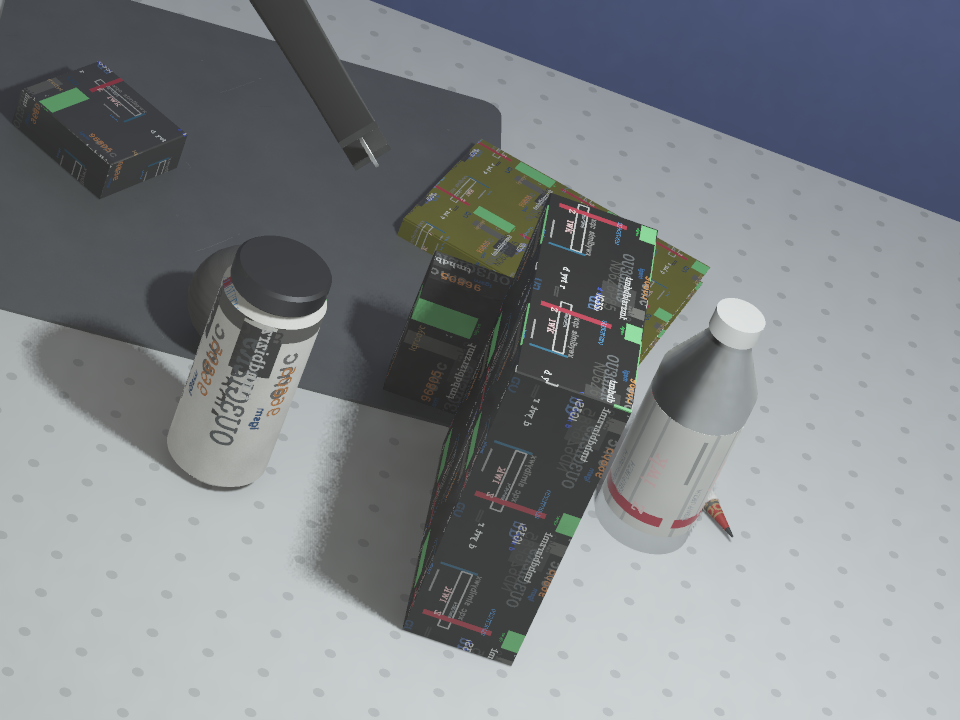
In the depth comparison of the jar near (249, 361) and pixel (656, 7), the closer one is the jar near (249, 361).
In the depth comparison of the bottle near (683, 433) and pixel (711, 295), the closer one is the bottle near (683, 433).
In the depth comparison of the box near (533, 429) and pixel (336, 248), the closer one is the box near (533, 429).
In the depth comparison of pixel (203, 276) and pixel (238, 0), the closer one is pixel (203, 276).
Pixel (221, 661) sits 5.6 feet from the camera.
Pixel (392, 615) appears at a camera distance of 5.8 feet.
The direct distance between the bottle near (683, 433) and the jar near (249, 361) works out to 0.9 feet.
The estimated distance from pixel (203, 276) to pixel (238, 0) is 1.3 feet.
